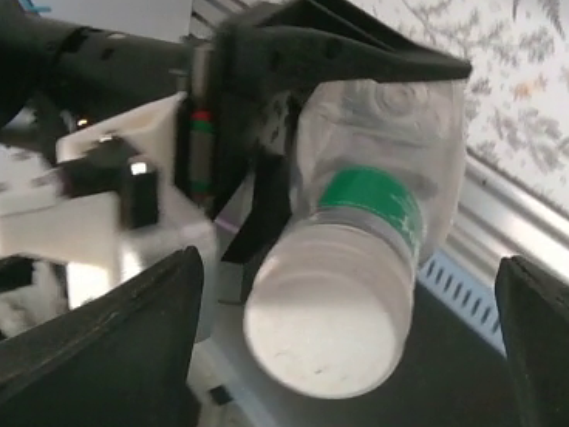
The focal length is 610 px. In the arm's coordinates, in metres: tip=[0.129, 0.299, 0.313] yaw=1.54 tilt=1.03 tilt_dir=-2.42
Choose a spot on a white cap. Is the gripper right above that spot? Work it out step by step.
White cap: pixel (330, 316)
Going straight down, the gripper lands at: (348, 264)
Offset right in the picture ~ 0.005 m, ignoring height (the point only appears left of the landing spot because of the viewpoint)
Offset up in the picture ~ -0.009 m
Picture right, in the arm's axes = (cos(yaw), sin(yaw)) = (cos(1.54), sin(1.54)) = (0.031, 1.000)
Picture up, in the arm's axes = (-sin(yaw), cos(yaw)) = (-1.000, 0.031)
Move = offset right * picture right + offset up * picture up = 0.005 * (0.031, 1.000) + (-0.009) * (-1.000, 0.031) = (0.009, 0.005) m
Target = tip + move = (0.129, 0.299) + (0.009, 0.005) = (0.138, 0.304) m
Distance to move = sqrt(0.009**2 + 0.005**2) = 0.010 m
Lined up (within 0.02 m)? 0.010 < 0.02, so yes
